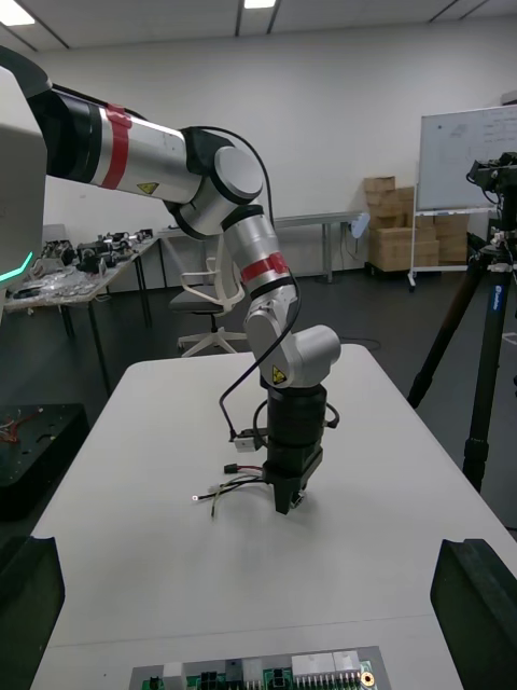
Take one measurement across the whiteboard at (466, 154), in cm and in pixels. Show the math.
Actual size ≈ 88.6 cm
Opposite edges: (466, 111), (466, 207)
Size in the image = 207 - 111 = 96 px
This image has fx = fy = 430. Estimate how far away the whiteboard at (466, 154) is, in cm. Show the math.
Depth = focal length · actual size / size in the image = 430 · 88.6 / 96 = 396.9 cm
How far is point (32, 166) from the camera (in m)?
0.325
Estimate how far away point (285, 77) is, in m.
4.455
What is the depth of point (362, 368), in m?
1.160
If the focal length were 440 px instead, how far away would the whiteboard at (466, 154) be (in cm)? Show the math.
Depth = focal length · actual size / size in the image = 440 · 88.6 / 96 = 406.1 cm
